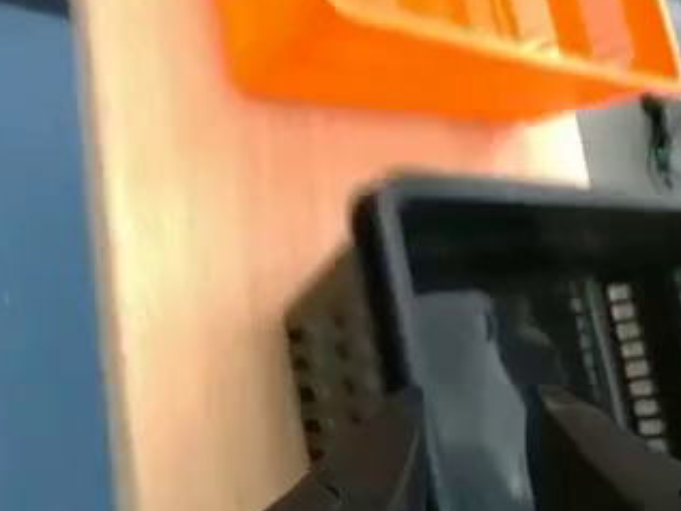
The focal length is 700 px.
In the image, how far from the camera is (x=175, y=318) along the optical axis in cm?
16.3

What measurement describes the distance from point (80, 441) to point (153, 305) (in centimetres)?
14.8

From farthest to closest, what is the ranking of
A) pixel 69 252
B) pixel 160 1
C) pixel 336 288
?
pixel 69 252 > pixel 160 1 > pixel 336 288

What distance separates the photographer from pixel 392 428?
0.087m

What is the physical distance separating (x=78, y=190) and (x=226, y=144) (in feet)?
0.493

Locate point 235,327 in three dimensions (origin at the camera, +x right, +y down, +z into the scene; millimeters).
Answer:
(-25, 17, 171)

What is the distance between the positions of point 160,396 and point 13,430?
0.144 m

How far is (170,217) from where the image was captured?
6.64 inches

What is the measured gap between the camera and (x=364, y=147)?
211 millimetres

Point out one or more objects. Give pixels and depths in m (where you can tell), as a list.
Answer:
- black basket (576, 312)
- shelf plank (168, 333): 0.161 m

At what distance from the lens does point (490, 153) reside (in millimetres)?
246

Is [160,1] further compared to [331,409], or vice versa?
[160,1]

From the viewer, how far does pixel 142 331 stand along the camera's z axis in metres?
0.158

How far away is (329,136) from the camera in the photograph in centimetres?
20.5

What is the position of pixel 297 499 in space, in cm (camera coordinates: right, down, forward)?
(-0.4, 2.4, 6.8)

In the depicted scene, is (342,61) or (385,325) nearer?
(385,325)

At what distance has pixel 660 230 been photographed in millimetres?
203
